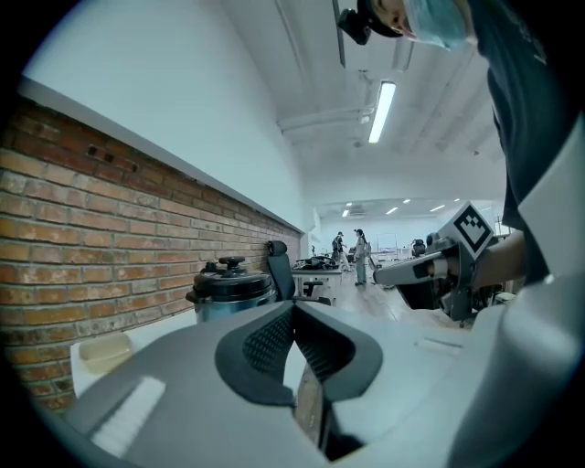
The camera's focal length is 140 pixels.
[INFO] depth reading for the spot at pixel (400,272): 14 cm.
[INFO] distance from camera to the rice cooker at pixel (230,285): 31 cm.
[INFO] farther target (the spot at pixel (333,164), the spot at pixel (236,222)): The spot at pixel (333,164).
[INFO] the spot at pixel (321,197) distance to camera: 301 cm.
[INFO] nearer the camera, the spot at pixel (186,132) or the spot at pixel (310,110): The spot at pixel (186,132).
